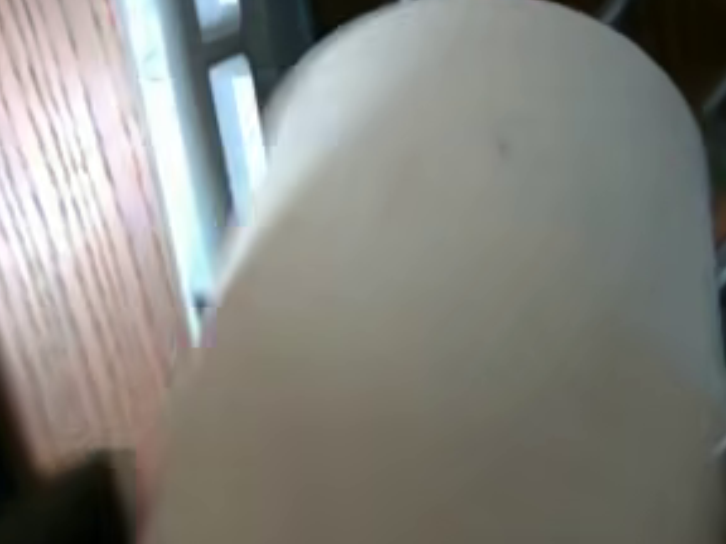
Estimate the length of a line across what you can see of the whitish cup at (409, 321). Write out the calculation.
Actual span ≈ 5.4 cm
Opposite edges: (207, 321), (717, 321)
Span in pixels = 717 - 207 = 510 px
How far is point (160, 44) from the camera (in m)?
0.14
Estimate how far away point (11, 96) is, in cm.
23.0
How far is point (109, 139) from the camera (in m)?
0.23
